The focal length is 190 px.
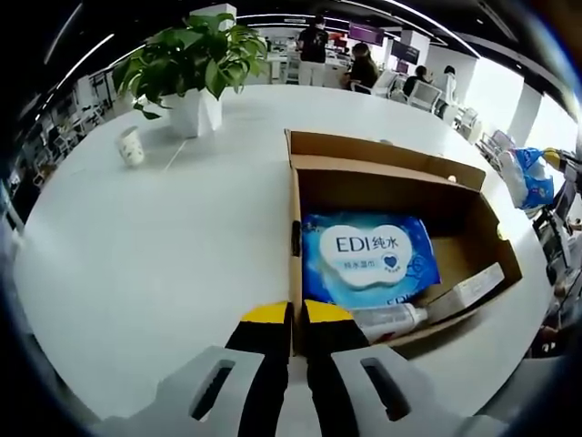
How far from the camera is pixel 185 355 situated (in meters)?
0.132

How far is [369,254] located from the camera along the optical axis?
0.610 ft

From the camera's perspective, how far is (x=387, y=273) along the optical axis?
0.173 meters

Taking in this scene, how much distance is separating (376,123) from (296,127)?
27.1 cm

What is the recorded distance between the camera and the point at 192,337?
14.7 cm

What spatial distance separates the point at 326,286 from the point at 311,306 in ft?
0.244

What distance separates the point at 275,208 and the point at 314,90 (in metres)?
0.732

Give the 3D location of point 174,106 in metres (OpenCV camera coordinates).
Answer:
(-0.271, -0.242, 0.307)

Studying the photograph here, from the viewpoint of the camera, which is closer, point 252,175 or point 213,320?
point 213,320

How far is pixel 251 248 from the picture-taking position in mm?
221

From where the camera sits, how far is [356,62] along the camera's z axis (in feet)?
6.049

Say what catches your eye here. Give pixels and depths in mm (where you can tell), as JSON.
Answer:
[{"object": "small clear bottle", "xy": [391, 319]}, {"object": "potted plant", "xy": [191, 65]}, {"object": "open cardboard shoe box", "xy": [383, 173]}, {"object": "slim white carton", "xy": [468, 289]}, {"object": "wide white counter", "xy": [164, 254], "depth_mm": 202}, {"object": "paper cup", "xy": [132, 146]}]

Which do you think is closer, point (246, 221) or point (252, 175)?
point (246, 221)

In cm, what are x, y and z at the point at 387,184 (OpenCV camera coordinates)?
(9.9, -3.5, 19.1)

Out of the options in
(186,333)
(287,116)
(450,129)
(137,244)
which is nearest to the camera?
(186,333)

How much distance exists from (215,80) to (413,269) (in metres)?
0.396

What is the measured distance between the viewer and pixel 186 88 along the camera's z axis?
274 millimetres

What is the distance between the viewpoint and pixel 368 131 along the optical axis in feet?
1.506
